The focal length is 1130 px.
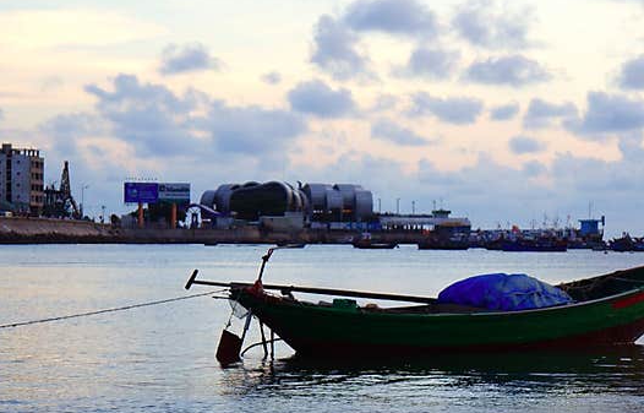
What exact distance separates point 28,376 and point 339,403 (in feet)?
31.7

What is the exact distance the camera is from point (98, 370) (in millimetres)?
31433

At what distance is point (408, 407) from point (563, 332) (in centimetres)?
957

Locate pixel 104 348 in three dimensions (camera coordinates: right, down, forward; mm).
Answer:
(-7213, 4730, 37650)

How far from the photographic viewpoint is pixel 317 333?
3020cm

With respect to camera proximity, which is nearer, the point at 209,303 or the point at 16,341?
the point at 16,341

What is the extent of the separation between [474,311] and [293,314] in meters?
5.27

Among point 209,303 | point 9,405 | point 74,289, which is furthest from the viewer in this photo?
point 74,289

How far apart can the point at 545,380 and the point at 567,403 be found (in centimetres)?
383

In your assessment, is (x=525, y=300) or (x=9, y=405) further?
(x=525, y=300)

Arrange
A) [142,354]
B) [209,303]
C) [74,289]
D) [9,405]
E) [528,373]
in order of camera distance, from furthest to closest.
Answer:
[74,289] → [209,303] → [142,354] → [528,373] → [9,405]

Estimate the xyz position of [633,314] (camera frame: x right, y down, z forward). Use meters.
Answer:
(9.71, 3.35, 34.54)

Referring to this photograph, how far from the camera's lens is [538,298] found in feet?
104

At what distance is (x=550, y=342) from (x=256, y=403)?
35.0 feet

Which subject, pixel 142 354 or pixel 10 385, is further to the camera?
pixel 142 354

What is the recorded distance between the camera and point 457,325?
1193 inches

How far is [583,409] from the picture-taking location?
23805 mm

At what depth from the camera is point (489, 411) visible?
23.5 m

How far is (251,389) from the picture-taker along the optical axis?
2701 centimetres

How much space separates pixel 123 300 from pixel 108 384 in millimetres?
37308

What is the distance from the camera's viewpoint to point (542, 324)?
3124cm

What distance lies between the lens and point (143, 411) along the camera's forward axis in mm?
23735

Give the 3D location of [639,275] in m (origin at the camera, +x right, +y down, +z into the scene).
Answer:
(10.64, 2.29, 37.15)
